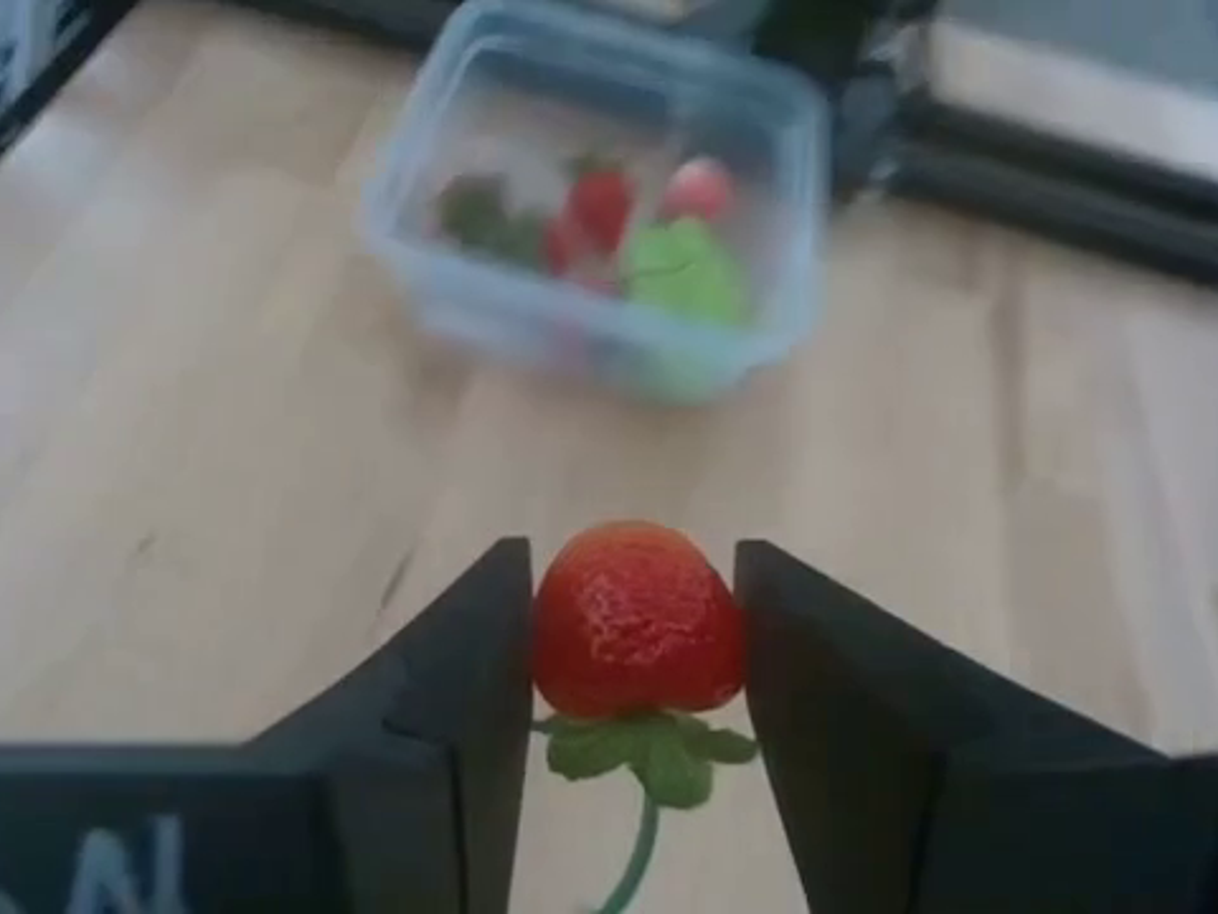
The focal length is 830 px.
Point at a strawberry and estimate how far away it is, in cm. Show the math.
Position in the image: (602, 189)
Opposite edges: (568, 197), (629, 214)
Span in the image = √((629 − 568)² + (214 − 197)²) = 63 px
True span ≈ 2.9 cm
Depth = focal length × true span ÷ span in the image = 830 × 2.9 ÷ 63 = 38.2 cm
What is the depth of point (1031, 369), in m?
0.415
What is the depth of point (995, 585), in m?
0.345
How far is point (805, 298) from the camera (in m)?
0.309
